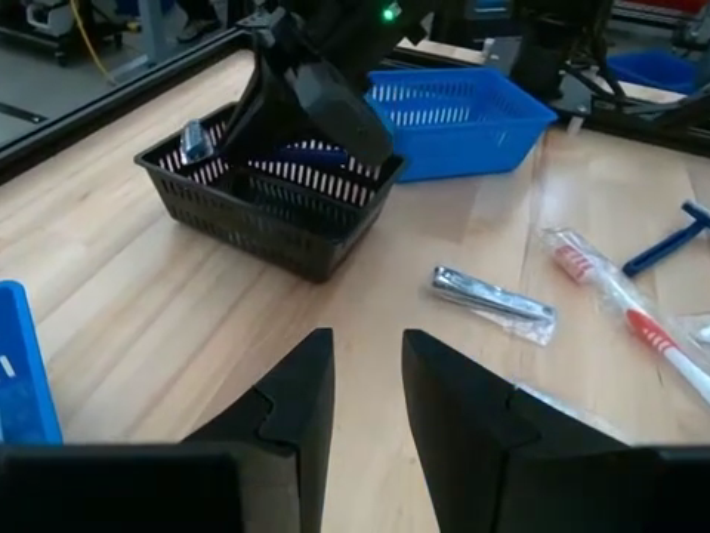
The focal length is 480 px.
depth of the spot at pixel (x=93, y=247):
31.2 cm
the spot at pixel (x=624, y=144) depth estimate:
52.1 cm
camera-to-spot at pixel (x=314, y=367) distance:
8.4 cm
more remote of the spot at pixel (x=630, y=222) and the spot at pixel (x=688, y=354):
the spot at pixel (x=630, y=222)
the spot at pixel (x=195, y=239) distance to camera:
33.0 cm
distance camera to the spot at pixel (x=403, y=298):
31.2 cm
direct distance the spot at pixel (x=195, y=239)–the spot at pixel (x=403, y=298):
14.9 cm
